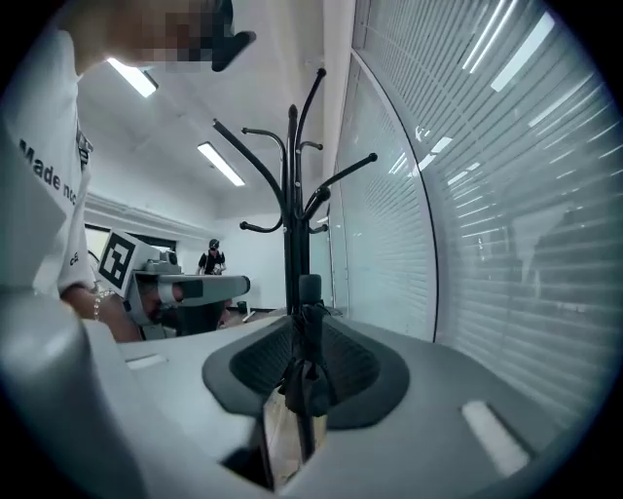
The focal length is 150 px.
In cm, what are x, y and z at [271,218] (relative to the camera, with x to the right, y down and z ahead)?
(-114.4, -81.1, 394.7)

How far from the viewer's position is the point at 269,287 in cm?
389.6

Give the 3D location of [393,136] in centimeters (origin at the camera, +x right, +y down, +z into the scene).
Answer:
(25.9, -35.4, 36.7)

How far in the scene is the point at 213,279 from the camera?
0.14m

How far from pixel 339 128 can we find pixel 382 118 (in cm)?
88.5

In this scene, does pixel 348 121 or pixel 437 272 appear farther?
pixel 348 121

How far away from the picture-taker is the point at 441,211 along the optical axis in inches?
10.09

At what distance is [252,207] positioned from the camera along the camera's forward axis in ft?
12.88

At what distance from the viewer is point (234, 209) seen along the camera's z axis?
3894 millimetres

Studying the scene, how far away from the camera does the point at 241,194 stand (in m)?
3.92

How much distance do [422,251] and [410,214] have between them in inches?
4.52

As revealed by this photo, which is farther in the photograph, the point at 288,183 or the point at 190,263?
the point at 190,263

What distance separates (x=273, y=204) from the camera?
3971 mm

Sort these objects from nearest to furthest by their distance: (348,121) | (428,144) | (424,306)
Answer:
1. (428,144)
2. (424,306)
3. (348,121)

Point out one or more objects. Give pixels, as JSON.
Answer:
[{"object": "coat rack", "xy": [289, 225]}]

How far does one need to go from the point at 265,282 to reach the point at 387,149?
401.1cm

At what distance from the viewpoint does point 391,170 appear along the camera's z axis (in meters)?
0.43

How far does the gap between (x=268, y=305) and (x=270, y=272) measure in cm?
96.1
